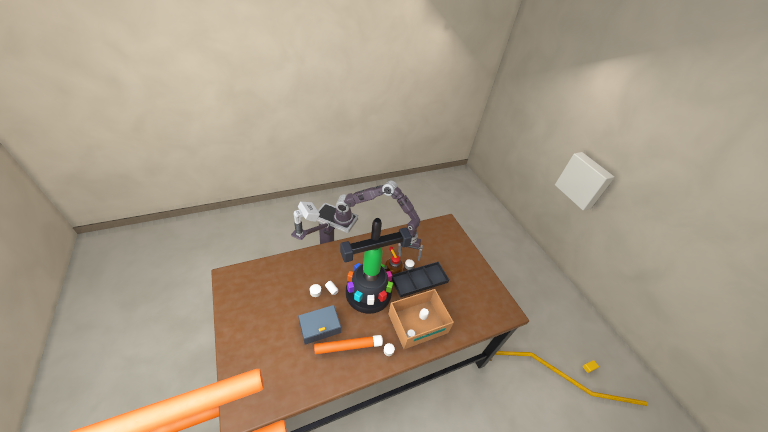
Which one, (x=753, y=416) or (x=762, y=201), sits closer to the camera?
(x=762, y=201)

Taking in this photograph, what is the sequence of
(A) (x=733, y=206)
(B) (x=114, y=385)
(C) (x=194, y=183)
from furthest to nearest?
(C) (x=194, y=183) → (B) (x=114, y=385) → (A) (x=733, y=206)

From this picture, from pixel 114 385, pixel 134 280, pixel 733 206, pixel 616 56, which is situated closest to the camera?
pixel 733 206

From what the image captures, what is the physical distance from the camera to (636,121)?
93.14 inches

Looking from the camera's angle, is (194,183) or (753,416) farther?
(194,183)

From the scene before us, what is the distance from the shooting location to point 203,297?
2.70m

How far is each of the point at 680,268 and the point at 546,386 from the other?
4.145 feet

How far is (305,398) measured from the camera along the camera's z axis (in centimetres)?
156.3

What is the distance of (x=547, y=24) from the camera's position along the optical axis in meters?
2.87

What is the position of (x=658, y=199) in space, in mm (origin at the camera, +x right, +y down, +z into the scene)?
(1955, -117, 2336)

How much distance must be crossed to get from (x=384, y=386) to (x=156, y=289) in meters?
2.01

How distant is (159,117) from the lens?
8.533ft

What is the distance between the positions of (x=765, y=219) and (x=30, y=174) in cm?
495.1

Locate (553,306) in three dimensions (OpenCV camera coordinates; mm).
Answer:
(1535, 820, 2972)

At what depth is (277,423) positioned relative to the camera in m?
1.15

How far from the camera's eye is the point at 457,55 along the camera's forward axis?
3.21m

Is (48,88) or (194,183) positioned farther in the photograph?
(194,183)

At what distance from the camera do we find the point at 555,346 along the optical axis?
8.874 feet

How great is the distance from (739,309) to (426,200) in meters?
2.58

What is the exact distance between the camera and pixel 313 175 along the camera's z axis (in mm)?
3577

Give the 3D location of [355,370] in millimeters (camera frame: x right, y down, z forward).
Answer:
(-145, 788, 1674)

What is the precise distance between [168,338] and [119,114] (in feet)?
5.67

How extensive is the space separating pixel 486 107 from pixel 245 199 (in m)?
2.88
